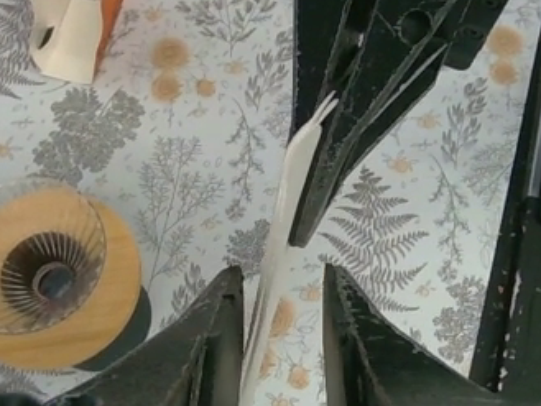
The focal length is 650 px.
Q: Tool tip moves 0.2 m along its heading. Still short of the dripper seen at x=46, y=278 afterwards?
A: No
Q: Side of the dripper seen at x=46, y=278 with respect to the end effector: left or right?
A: For the dripper seen at x=46, y=278, it's left.
